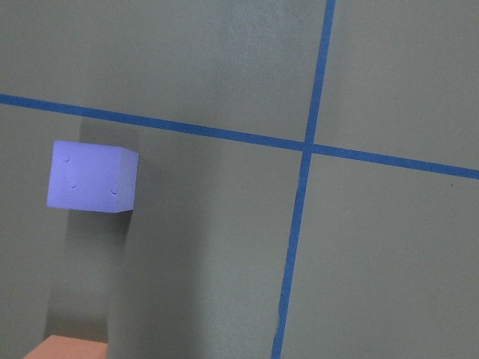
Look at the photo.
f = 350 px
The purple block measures 8 centimetres across.
